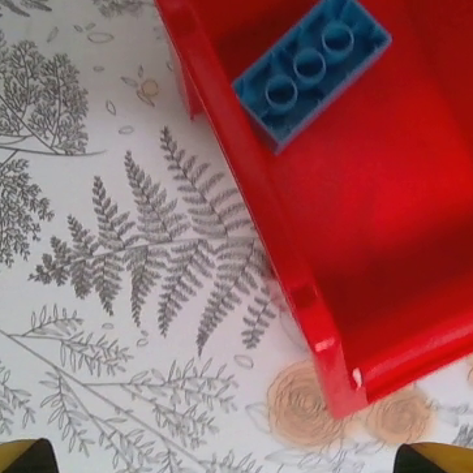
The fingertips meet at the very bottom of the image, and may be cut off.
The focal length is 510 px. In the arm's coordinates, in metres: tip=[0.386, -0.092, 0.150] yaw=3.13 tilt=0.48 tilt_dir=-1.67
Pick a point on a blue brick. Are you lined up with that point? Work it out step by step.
Blue brick: at (312, 67)
Spot straight below the gripper: (227, 362)
Gap right in the picture ≈ 0.037 m
Gap up in the picture ≈ 0.124 m
Picture right, in the arm's axes = (cos(yaw), sin(yaw)) = (cos(3.13), sin(3.13)) = (-1.000, 0.012)
Picture up, in the arm's axes = (-sin(yaw), cos(yaw)) = (-0.012, -1.000)
Move = gap right × picture right + gap up × picture up = 0.037 × (-1.000, 0.012) + 0.124 × (-0.012, -1.000) = (-0.038, -0.124) m
Target = tip + move = (0.386, -0.092) + (-0.038, -0.124) = (0.348, -0.216) m
Length of the move = √((-0.038)² + (-0.124)²) = 0.130 m
Lined up (within 0.02 m)? 0.130 ≥ 0.02, so no
